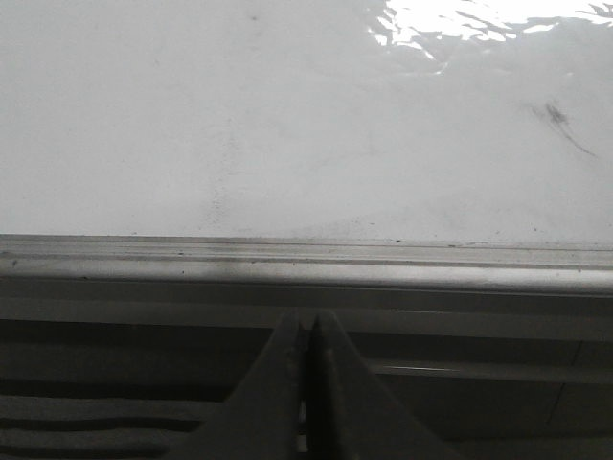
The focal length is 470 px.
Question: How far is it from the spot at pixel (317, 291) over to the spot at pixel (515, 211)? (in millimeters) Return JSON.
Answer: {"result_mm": 93}

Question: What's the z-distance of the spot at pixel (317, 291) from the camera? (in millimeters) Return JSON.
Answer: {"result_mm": 209}

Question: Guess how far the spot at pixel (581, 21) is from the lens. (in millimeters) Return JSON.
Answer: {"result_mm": 212}

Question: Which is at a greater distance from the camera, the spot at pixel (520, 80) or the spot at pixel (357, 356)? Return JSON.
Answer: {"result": "spot at pixel (520, 80)"}

